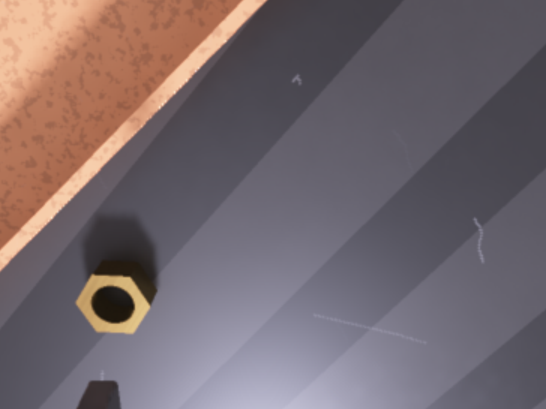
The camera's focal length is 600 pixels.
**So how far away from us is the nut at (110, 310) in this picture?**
approx. 0.157 m

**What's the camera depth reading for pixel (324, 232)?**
approx. 0.150 m

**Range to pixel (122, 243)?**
approx. 0.154 m

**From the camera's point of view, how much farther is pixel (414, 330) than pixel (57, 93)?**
approx. 0.022 m

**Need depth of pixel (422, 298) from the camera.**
approx. 0.155 m

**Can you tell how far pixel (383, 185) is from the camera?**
approx. 0.145 m

